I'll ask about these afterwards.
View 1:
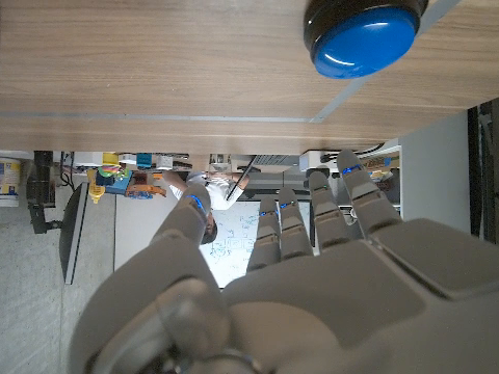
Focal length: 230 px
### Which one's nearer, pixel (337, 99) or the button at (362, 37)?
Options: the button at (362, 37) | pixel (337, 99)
the button at (362, 37)

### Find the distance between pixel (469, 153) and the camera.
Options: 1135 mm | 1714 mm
1714 mm

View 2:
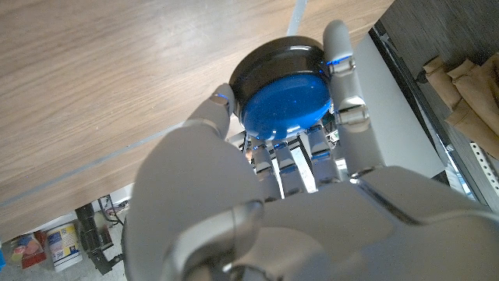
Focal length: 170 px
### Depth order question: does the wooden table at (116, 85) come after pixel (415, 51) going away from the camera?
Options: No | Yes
No

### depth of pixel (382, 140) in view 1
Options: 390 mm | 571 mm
571 mm

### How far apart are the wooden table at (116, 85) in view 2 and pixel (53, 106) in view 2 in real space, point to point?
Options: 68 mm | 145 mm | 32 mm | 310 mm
68 mm

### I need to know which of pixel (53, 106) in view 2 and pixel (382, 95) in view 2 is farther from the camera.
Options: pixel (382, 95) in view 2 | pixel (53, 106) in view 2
pixel (382, 95) in view 2

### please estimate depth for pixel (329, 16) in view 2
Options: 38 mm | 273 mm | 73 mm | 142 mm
273 mm

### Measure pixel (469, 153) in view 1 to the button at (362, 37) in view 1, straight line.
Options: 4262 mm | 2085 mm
2085 mm

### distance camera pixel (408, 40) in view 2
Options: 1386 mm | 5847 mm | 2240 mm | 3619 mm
1386 mm

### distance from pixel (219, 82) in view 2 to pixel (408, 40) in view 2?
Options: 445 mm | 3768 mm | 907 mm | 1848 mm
1848 mm

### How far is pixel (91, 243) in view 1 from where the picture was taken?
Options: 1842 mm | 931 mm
1842 mm

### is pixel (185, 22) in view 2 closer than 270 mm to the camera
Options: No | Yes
Yes

